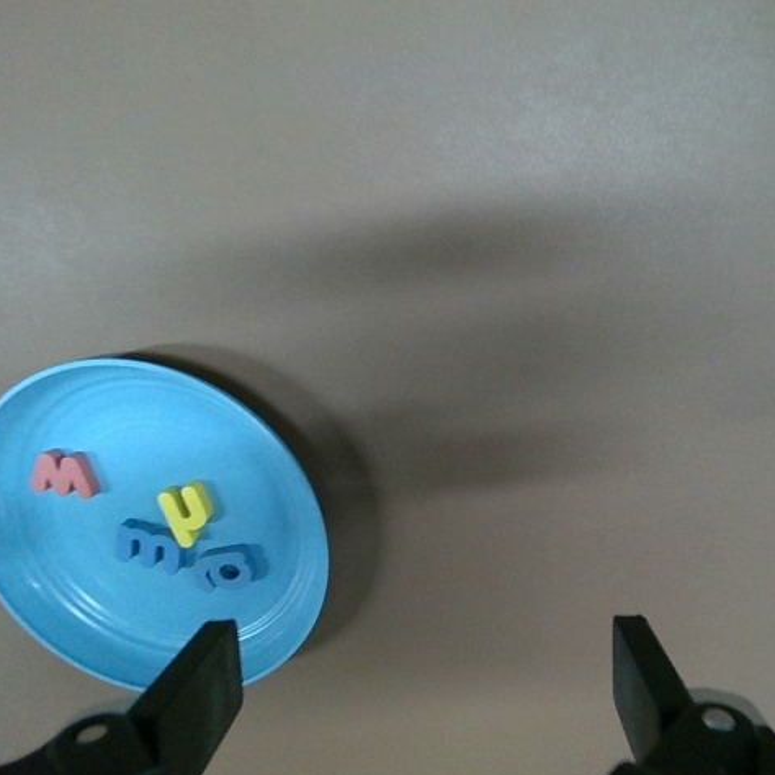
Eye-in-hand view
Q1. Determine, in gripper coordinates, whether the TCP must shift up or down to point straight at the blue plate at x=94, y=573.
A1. down

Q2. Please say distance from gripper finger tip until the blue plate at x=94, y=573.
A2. 0.287 m

